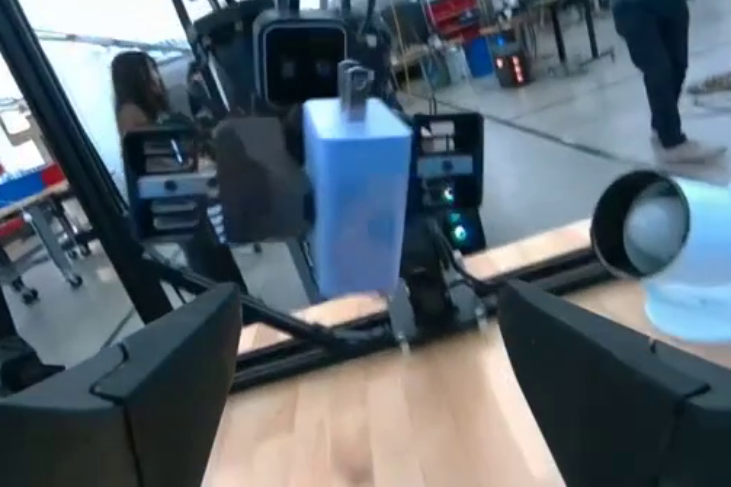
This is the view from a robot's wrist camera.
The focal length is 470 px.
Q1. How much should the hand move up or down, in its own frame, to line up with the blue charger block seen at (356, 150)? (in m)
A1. 0.028 metres up

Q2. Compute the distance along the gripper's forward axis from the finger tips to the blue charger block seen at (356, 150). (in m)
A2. 0.038 metres

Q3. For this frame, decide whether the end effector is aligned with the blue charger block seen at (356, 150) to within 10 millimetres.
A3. No

